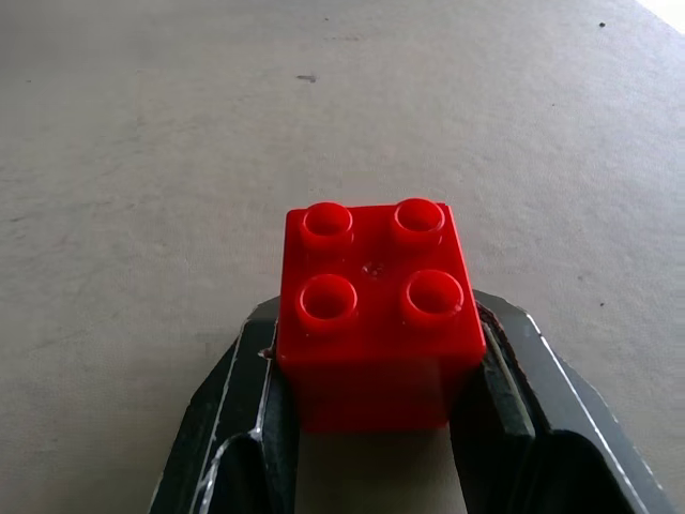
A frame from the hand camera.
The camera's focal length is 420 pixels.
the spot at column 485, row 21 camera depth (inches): 8
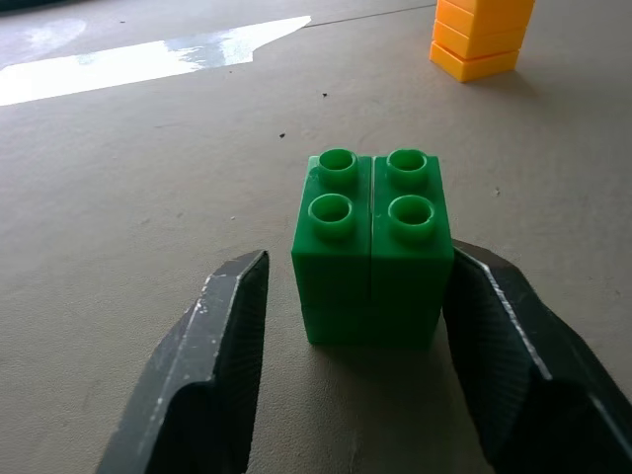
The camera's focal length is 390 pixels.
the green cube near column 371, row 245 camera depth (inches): 3
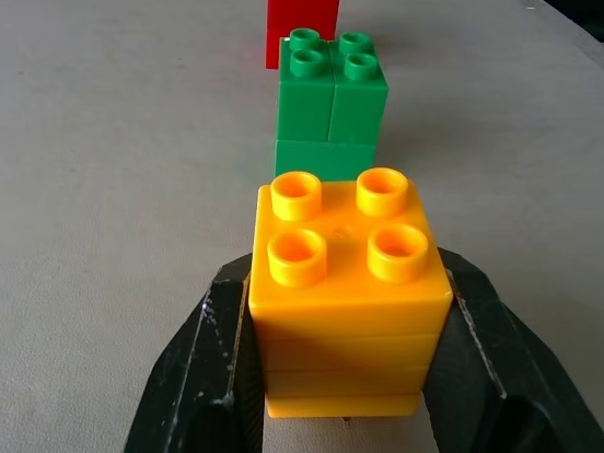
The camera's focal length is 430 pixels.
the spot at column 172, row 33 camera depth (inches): 9
